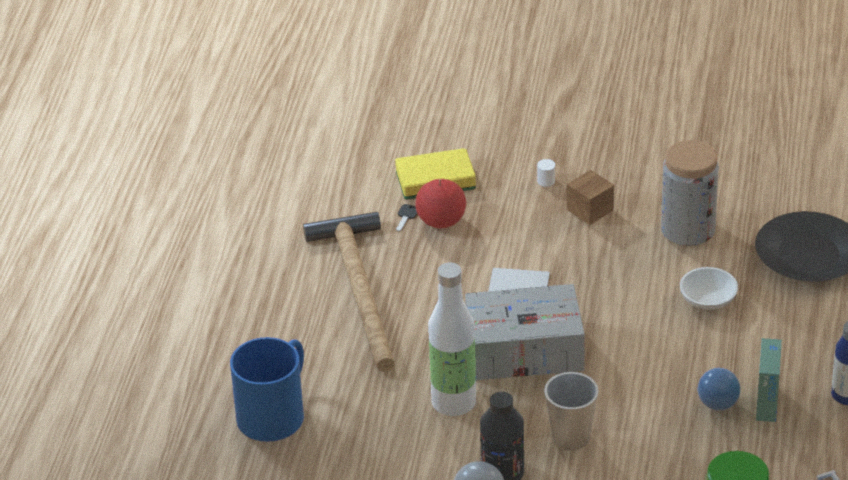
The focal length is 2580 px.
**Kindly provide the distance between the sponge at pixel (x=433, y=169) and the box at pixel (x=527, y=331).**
0.43 m

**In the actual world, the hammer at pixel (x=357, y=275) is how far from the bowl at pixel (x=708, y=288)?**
0.49 m

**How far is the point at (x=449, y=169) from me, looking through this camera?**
3.81 m

